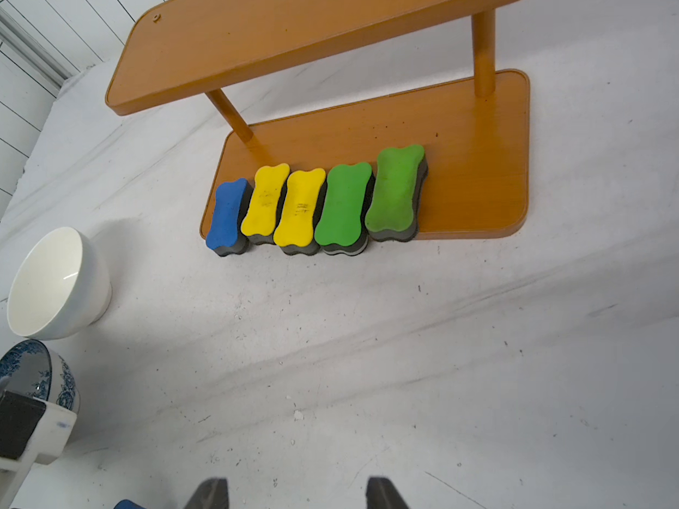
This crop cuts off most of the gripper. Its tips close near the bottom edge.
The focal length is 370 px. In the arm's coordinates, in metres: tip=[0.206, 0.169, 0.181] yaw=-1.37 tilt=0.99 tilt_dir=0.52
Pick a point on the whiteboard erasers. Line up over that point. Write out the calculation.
Whiteboard erasers: pixel (343, 207)
Spot straight below the gripper: (410, 489)
Error right in the image: about -0.024 m
Error up in the image: about 0.190 m
Image right, in the arm's axes = (cos(yaw), sin(yaw)) = (cos(-1.37), sin(-1.37)) = (0.199, -0.980)
Image up, in the arm's axes = (-sin(yaw), cos(yaw)) = (0.980, 0.199)
Move = error right * image right + error up * image up = -0.024 * (0.199, -0.980) + 0.190 * (0.980, 0.199) = (0.181, 0.061) m
Target = tip + move = (0.206, 0.169) + (0.181, 0.061) = (0.387, 0.230) m
Distance to move = sqrt(0.181^2 + 0.061^2) = 0.191 m
Lined up to begin with (within 0.02 m)? 0.191 >= 0.02, so no
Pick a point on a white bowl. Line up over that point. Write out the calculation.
White bowl: pixel (53, 286)
Spot straight below the gripper: (410, 489)
Error right in the image: about -0.379 m
Error up in the image: about 0.193 m
Image right, in the arm's axes = (cos(yaw), sin(yaw)) = (cos(-1.37), sin(-1.37)) = (0.199, -0.980)
Image up, in the arm's axes = (-sin(yaw), cos(yaw)) = (0.980, 0.199)
Move = error right * image right + error up * image up = -0.379 * (0.199, -0.980) + 0.193 * (0.980, 0.199) = (0.114, 0.410) m
Target = tip + move = (0.206, 0.169) + (0.114, 0.410) = (0.320, 0.579) m
Distance to move = sqrt(0.114^2 + 0.410^2) = 0.426 m
Lined up to begin with (within 0.02 m)? 0.426 >= 0.02, so no
